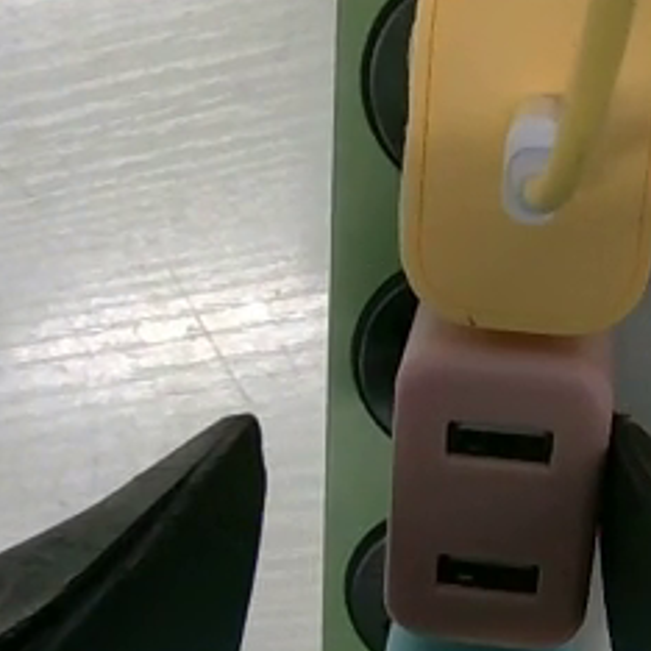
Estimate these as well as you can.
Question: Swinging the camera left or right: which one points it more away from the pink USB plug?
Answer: Left.

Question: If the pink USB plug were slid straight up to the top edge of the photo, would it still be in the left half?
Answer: No.

